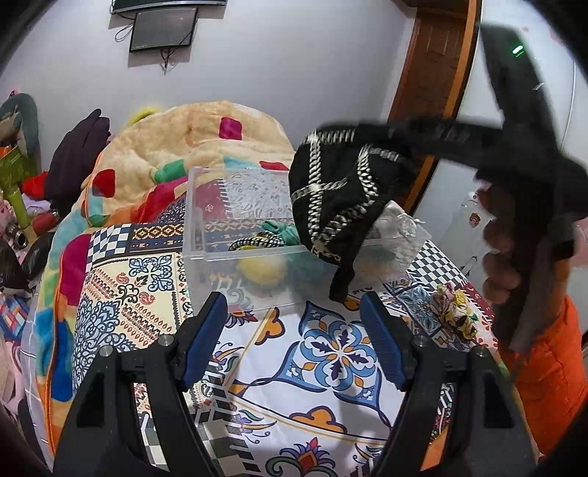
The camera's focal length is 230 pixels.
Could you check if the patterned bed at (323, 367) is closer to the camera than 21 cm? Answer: yes
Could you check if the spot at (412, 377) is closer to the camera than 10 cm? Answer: yes
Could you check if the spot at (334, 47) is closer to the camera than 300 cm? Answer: yes
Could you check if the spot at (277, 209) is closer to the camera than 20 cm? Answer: no
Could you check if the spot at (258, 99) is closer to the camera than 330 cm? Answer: yes
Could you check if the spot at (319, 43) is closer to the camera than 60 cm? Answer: no
